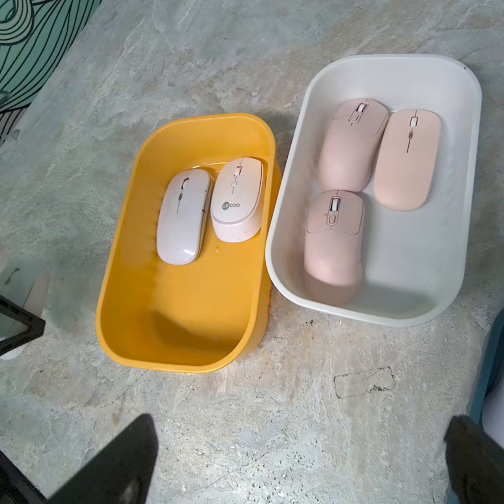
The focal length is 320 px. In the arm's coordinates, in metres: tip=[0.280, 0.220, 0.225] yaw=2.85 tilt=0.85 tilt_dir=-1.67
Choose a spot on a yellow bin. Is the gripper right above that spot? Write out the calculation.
Yellow bin: at (181, 318)
Going straight down, the gripper lands at: (347, 402)
Offset right in the picture ~ -0.179 m
Offset up in the picture ~ 0.078 m
Picture right, in the arm's axes = (cos(yaw), sin(yaw)) = (cos(2.85), sin(2.85)) = (-0.958, 0.287)
Picture up, in the arm's axes = (-sin(yaw), cos(yaw)) = (-0.287, -0.958)
Move = offset right * picture right + offset up * picture up = -0.179 * (-0.958, 0.287) + 0.078 * (-0.287, -0.958) = (0.149, -0.126) m
New position = tip + move = (0.280, 0.220) + (0.149, -0.126) = (0.429, 0.094) m
Length of the move = sqrt(0.149**2 + (-0.126)**2) = 0.195 m
Lined up (within 0.02 m)? 0.195 >= 0.02, so no
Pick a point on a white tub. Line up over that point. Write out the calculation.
White tub: at (414, 244)
Going straight down, the gripper lands at: (347, 402)
Offset right in the picture ~ 0.074 m
Offset up in the picture ~ 0.138 m
Picture right, in the arm's axes = (cos(yaw), sin(yaw)) = (cos(2.85), sin(2.85)) = (-0.958, 0.287)
Picture up, in the arm's axes = (-sin(yaw), cos(yaw)) = (-0.287, -0.958)
Move = offset right * picture right + offset up * picture up = 0.074 * (-0.958, 0.287) + 0.138 * (-0.287, -0.958) = (-0.110, -0.111) m
New position = tip + move = (0.280, 0.220) + (-0.110, -0.111) = (0.170, 0.109) m
Length of the move = sqrt((-0.110)**2 + (-0.111)**2) = 0.156 m
Already lined up (within 0.02 m)? 0.156 >= 0.02, so no
